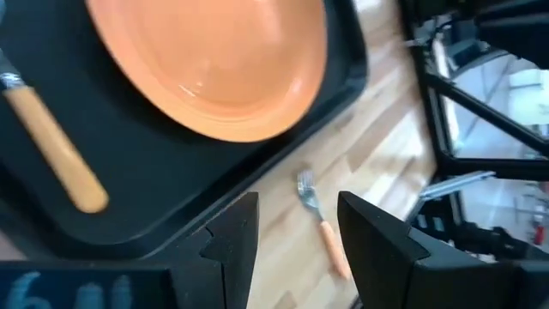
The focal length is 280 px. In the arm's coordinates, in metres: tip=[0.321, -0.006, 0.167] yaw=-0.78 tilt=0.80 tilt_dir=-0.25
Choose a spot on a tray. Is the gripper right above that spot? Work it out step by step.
Tray: at (174, 174)
Where the gripper would land: (154, 182)
Offset right in the image ≈ 0.018 m
Offset up in the image ≈ 0.006 m
Image right, in the arm's axes = (cos(yaw), sin(yaw)) = (cos(-0.78), sin(-0.78)) = (0.711, -0.703)
Image up, in the arm's axes = (-sin(yaw), cos(yaw)) = (0.703, 0.711)
Move = offset right · image right + offset up · image up = 0.018 · (0.711, -0.703) + 0.006 · (0.703, 0.711) = (0.017, -0.008) m
Target = tip + move = (0.321, -0.006) + (0.017, -0.008) = (0.338, -0.014) m
Distance to move = √(0.017² + (-0.008)²) = 0.019 m
Lined up (within 0.02 m)? 0.019 < 0.02, so yes
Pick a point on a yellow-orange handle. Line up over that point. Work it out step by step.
Yellow-orange handle: at (77, 177)
Where the gripper would land: (154, 182)
Offset right in the image ≈ -0.057 m
Offset up in the image ≈ 0.007 m
Image right, in the arm's axes = (cos(yaw), sin(yaw)) = (cos(-0.78), sin(-0.78)) = (0.711, -0.703)
Image up, in the arm's axes = (-sin(yaw), cos(yaw)) = (0.703, 0.711)
Move = offset right · image right + offset up · image up = -0.057 · (0.711, -0.703) + 0.007 · (0.703, 0.711) = (-0.036, 0.045) m
Target = tip + move = (0.321, -0.006) + (-0.036, 0.045) = (0.285, 0.039) m
Distance to move = √((-0.036)² + 0.045²) = 0.058 m
Lined up to begin with (within 0.02 m)? 0.058 ≥ 0.02, so no
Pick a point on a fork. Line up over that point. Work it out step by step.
Fork: at (305, 185)
Where the gripper would land: (154, 182)
Offset right in the image ≈ 0.198 m
Offset up in the image ≈ -0.014 m
Image right, in the arm's axes = (cos(yaw), sin(yaw)) = (cos(-0.78), sin(-0.78)) = (0.711, -0.703)
Image up, in the arm's axes = (-sin(yaw), cos(yaw)) = (0.703, 0.711)
Move = offset right · image right + offset up · image up = 0.198 · (0.711, -0.703) + (-0.014) · (0.703, 0.711) = (0.131, -0.149) m
Target = tip + move = (0.321, -0.006) + (0.131, -0.149) = (0.452, -0.155) m
Distance to move = √(0.131² + (-0.149)²) = 0.198 m
Lined up to begin with (within 0.02 m)? 0.198 ≥ 0.02, so no
